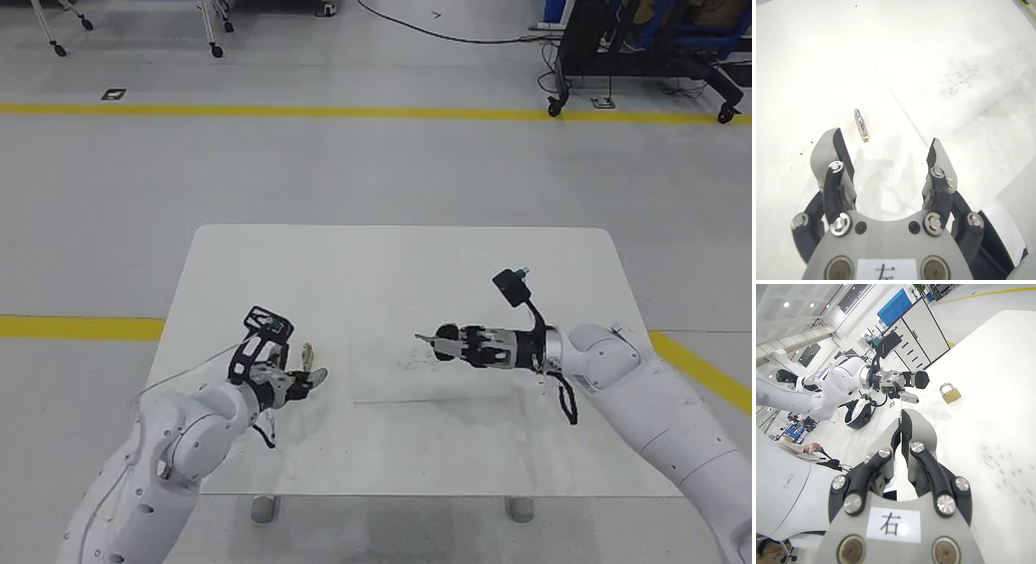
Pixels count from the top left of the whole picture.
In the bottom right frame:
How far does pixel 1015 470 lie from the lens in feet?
0.588

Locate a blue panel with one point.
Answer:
(894, 306)

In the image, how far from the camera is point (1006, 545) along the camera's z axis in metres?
0.145

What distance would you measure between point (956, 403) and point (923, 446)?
0.968 ft

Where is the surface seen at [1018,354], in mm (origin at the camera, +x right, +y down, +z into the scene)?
(294, -166, 275)

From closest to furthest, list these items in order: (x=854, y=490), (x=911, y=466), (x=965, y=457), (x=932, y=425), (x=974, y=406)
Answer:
(x=854, y=490) < (x=911, y=466) < (x=965, y=457) < (x=974, y=406) < (x=932, y=425)

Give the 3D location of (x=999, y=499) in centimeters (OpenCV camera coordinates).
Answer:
(14.9, 10.9, 17.6)

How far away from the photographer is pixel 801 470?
36.6 centimetres

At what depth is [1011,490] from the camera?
0.171 meters

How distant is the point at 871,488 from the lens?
0.073 m

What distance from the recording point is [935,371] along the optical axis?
515mm

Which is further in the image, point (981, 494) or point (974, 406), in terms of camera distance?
point (974, 406)

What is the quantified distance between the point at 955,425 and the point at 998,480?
0.140 m

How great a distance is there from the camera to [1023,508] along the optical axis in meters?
0.152

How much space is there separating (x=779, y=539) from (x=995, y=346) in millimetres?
809

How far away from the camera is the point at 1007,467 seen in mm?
189

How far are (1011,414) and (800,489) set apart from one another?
522mm

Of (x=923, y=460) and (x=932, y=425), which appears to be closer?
(x=923, y=460)
